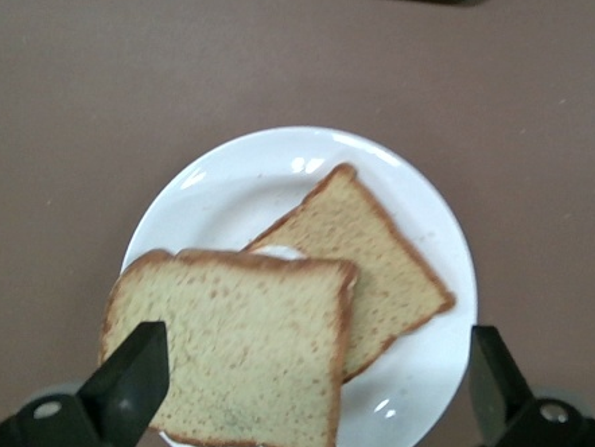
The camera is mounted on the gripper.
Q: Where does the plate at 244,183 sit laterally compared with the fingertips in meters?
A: 0.062 to the left
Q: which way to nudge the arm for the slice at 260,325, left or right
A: left
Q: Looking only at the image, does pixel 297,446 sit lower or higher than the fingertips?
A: lower
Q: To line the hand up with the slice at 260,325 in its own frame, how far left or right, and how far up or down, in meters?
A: 0.043 to the left / 0.056 down
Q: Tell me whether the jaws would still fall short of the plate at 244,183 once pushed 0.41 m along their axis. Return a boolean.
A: false
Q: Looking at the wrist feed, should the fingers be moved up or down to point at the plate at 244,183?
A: up
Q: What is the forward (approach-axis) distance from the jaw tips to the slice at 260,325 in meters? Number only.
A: 0.127
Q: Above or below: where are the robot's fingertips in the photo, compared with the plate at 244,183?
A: below
